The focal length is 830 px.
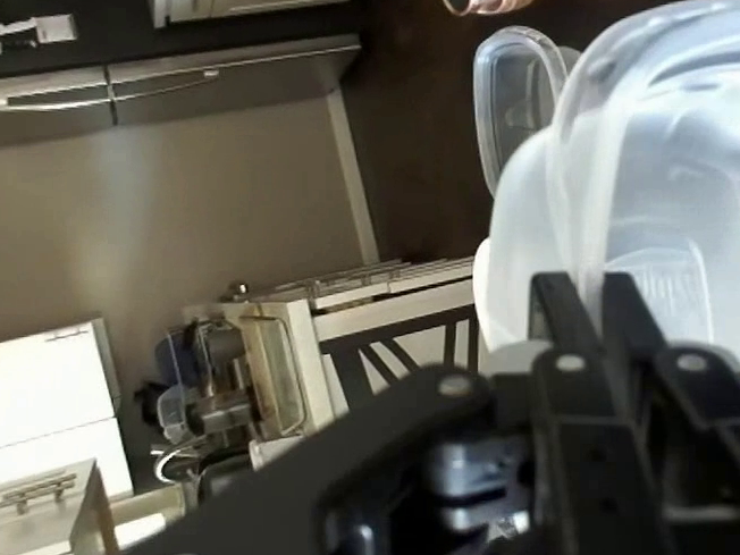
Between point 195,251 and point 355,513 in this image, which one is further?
point 195,251

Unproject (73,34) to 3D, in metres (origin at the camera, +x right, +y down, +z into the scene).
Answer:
(-0.982, -0.811, 2.845)

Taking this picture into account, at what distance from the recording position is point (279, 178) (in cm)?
369.3

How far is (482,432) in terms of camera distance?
0.119 m

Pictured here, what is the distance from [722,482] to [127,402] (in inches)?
144.37

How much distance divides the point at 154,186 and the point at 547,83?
306.3cm

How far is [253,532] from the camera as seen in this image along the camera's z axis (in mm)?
93

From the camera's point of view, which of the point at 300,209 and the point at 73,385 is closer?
the point at 73,385

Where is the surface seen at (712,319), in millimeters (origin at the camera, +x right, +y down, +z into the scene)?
(89, 11, 210)

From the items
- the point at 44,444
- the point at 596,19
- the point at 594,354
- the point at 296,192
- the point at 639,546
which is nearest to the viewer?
the point at 639,546

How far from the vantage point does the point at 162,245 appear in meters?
3.611

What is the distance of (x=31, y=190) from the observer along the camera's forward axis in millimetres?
3491

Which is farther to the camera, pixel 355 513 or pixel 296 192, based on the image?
pixel 296 192

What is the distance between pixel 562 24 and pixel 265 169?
118.69 inches

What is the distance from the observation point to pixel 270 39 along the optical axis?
2.959 meters

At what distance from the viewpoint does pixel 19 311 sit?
11.539 ft

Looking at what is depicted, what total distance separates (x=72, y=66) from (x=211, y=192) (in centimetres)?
89.4

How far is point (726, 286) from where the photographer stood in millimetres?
208

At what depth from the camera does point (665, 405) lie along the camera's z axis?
12.4 centimetres

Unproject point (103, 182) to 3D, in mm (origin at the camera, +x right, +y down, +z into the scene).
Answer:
(-1095, -397, 3542)

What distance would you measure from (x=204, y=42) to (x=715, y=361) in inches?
117.37

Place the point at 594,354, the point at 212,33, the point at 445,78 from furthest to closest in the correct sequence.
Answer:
the point at 212,33
the point at 445,78
the point at 594,354

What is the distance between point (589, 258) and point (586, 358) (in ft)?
0.116
